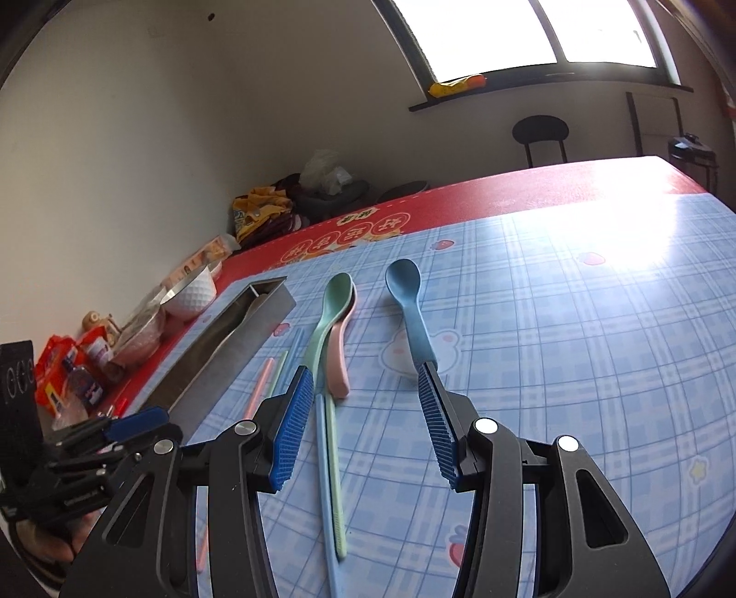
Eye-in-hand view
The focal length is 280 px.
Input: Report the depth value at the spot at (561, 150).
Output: 78.6 cm
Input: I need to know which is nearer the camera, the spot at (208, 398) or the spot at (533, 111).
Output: the spot at (208, 398)
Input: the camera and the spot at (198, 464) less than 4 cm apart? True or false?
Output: false
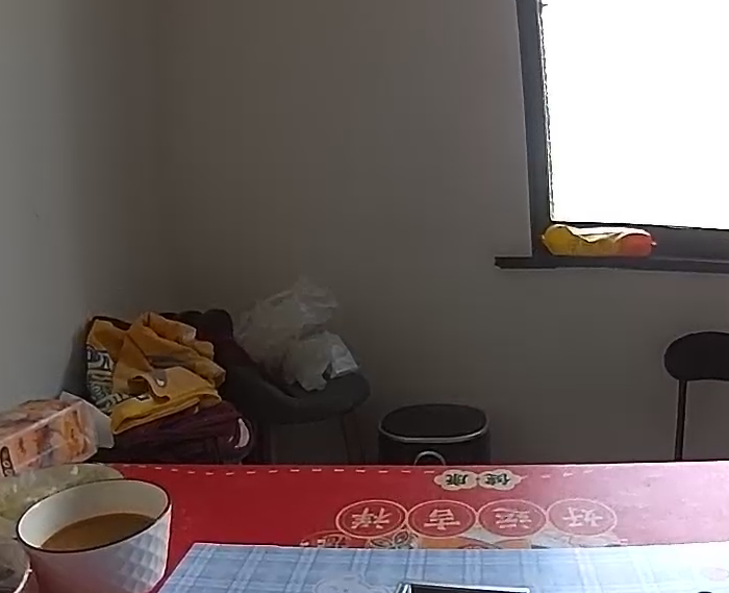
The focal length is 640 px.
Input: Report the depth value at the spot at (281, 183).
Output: 147.1 cm
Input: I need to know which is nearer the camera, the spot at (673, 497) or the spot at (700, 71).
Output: the spot at (673, 497)
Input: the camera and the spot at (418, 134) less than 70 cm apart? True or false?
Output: false
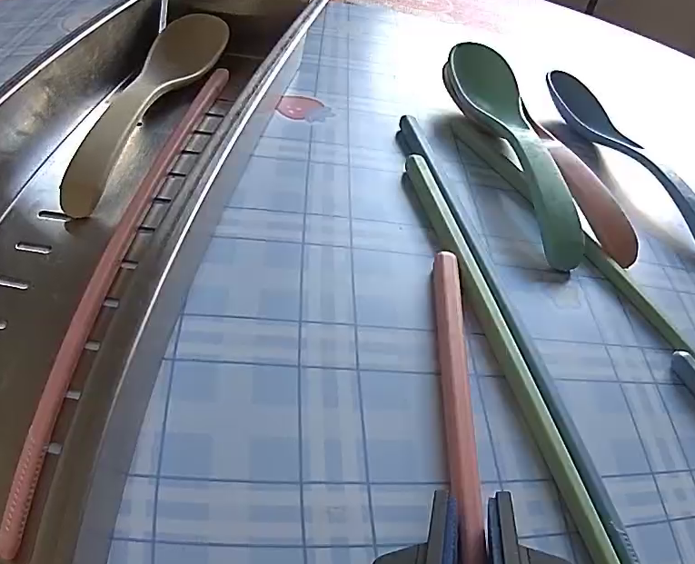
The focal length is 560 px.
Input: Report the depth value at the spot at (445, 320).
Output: 16.4 cm
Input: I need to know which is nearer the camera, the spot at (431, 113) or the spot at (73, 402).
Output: the spot at (73, 402)
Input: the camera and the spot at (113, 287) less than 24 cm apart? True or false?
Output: true
